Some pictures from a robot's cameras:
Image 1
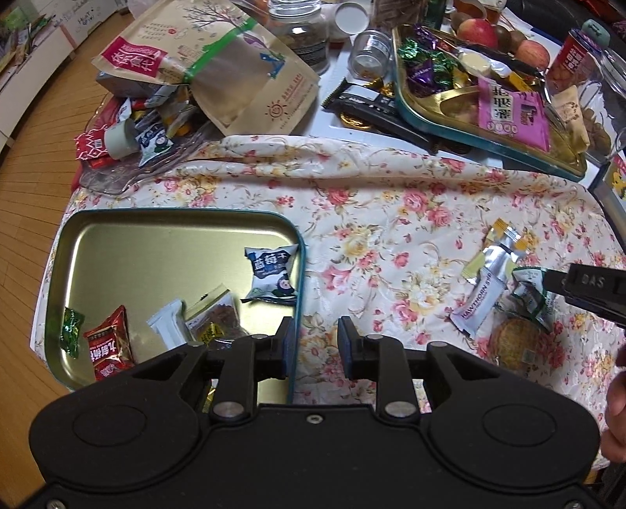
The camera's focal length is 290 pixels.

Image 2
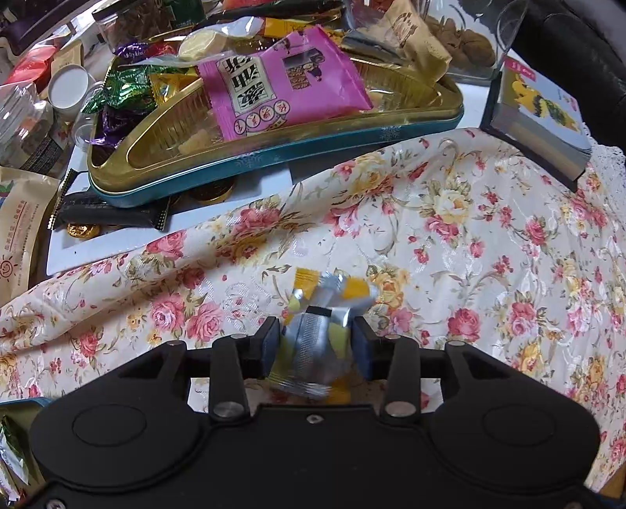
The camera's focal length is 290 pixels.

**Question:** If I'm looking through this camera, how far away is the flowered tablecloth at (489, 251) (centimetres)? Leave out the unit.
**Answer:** 18.6

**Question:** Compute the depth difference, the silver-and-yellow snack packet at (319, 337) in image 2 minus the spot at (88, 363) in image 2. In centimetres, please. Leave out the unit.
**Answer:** -2.3

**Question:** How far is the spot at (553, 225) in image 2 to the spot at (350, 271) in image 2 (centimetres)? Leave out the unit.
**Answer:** 19.0

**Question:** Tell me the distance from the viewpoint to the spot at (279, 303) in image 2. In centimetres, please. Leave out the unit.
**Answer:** 17.9

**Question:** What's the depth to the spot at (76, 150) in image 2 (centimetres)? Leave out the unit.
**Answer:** 21.9

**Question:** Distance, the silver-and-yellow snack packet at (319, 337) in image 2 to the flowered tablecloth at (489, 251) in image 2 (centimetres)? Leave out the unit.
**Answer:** 14.0

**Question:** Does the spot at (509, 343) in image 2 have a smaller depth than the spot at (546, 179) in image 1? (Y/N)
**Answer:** Y

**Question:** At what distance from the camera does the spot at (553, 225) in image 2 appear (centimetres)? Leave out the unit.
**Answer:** 19.2

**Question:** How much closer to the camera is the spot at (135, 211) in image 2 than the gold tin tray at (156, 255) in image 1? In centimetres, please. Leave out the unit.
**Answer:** 10.6

